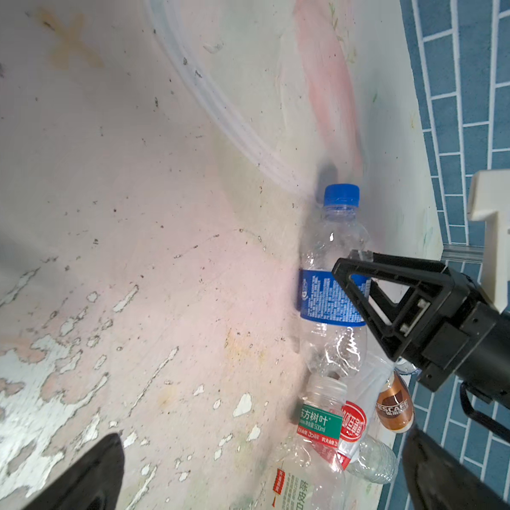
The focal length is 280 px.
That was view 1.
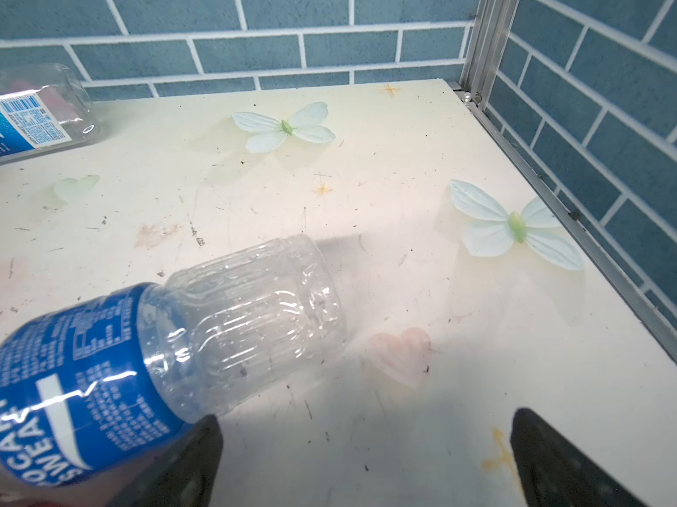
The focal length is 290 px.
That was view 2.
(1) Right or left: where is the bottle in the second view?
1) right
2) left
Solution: 2)
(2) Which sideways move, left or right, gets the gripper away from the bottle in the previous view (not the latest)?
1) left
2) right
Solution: 1)
